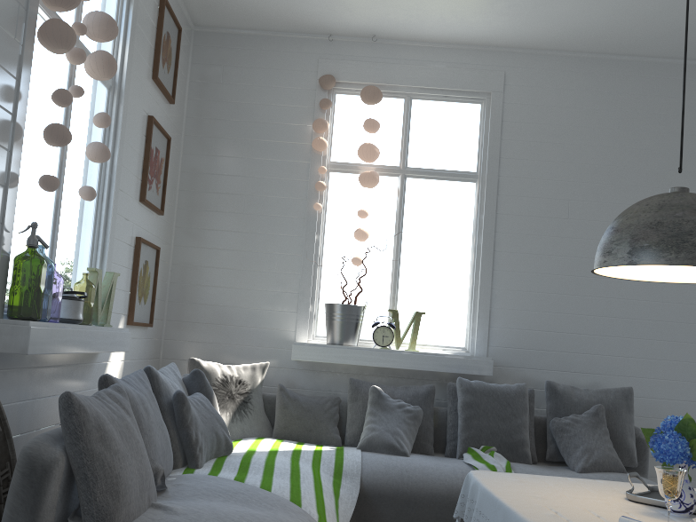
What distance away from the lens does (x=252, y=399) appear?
18.1 ft

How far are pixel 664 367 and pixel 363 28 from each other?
3488mm

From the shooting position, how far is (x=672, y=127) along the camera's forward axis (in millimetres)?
6287

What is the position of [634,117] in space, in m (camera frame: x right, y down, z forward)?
(2.25, -1.13, 6.29)

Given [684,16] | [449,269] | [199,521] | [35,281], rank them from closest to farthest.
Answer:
[199,521] < [684,16] < [449,269] < [35,281]

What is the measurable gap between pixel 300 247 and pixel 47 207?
104 inches

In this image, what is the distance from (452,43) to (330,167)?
4.52 ft

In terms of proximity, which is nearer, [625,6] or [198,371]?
[198,371]

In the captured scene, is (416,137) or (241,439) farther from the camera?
(416,137)

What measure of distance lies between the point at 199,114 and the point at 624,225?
4.16m

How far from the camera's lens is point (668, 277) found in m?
3.26

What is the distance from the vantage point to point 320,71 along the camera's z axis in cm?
631

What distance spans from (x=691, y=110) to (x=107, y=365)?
4801 mm

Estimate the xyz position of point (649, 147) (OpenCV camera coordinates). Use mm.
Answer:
(2362, -886, 6270)

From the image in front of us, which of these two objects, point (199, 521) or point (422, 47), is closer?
point (199, 521)

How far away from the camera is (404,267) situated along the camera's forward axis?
6226 millimetres

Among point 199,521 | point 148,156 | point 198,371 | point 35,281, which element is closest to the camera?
point 199,521

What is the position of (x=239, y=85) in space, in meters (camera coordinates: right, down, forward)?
(-0.87, -1.40, 6.30)

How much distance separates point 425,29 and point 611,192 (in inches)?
75.5

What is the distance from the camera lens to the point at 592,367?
20.0 ft

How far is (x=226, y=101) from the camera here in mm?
6292

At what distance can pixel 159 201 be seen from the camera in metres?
5.58

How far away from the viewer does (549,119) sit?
6288 millimetres
